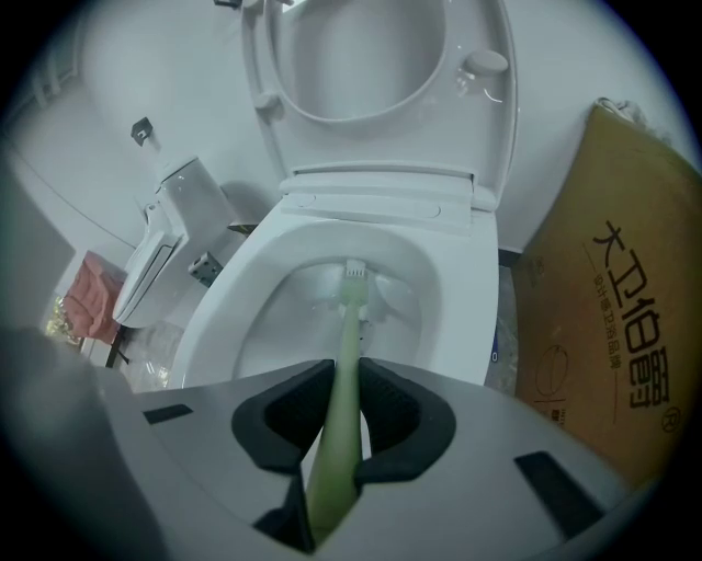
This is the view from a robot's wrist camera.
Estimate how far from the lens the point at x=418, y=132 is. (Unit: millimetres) Approximately 154 millimetres.
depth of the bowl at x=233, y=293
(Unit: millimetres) Approximately 212 millimetres.
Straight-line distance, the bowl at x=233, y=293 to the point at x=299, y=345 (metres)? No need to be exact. Approximately 0.18 metres.
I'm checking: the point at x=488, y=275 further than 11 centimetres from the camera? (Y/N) Y.
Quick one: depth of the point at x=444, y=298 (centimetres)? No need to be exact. Approximately 14 centimetres.
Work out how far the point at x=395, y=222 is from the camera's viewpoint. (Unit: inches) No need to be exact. Approximately 8 inches.
